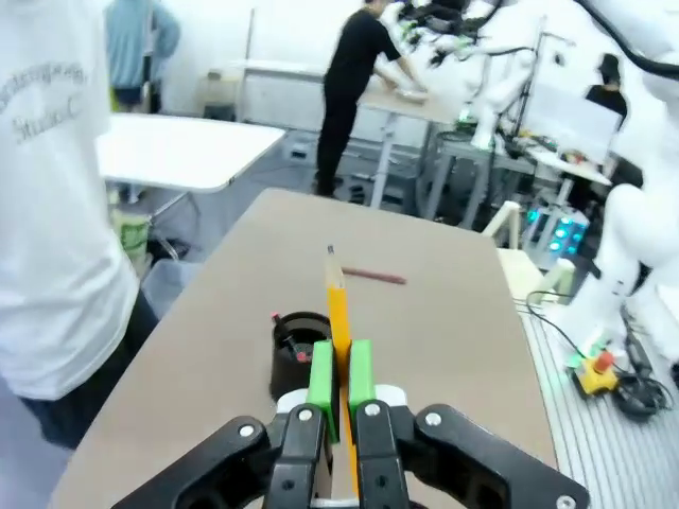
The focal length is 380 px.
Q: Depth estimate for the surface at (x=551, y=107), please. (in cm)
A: 220
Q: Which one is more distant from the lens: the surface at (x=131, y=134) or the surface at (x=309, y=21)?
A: surface at (x=309, y=21)
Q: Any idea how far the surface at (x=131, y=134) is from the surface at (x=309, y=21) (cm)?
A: 317
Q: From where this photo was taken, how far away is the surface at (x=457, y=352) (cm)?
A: 59
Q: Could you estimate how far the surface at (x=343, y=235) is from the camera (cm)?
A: 83
